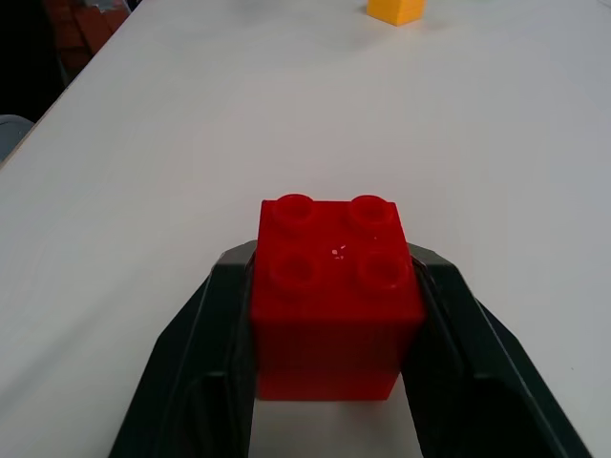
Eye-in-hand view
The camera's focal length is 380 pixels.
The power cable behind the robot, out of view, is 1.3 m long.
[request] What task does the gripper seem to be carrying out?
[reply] Gripping a toy block
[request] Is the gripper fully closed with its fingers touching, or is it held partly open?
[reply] Held partly open
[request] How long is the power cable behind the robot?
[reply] 1.3 m
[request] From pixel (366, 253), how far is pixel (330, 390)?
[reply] ~1.4 inches
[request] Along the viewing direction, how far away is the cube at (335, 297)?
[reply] ~2.7 inches
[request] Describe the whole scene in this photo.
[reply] Two dark gripper fingers hold a red toy block with four round studs on top, above a pale, smooth surface. A small orange-yellow block sits at the top edge of the view. At the upper left, beyond the edge of the surface, there is a dark area with something reddish-brown.
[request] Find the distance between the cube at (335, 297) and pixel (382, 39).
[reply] ~9.3 inches
